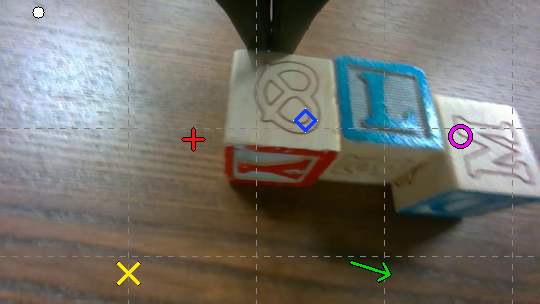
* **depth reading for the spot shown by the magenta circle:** 0.078 m
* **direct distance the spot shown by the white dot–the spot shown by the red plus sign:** 0.085 m
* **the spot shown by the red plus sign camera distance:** 0.098 m
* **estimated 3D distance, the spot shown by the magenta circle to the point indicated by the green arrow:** 0.049 m
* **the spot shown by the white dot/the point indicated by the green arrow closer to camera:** the point indicated by the green arrow
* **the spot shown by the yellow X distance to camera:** 0.078 m
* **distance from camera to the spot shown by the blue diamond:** 0.071 m
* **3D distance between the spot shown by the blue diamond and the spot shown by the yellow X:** 0.066 m
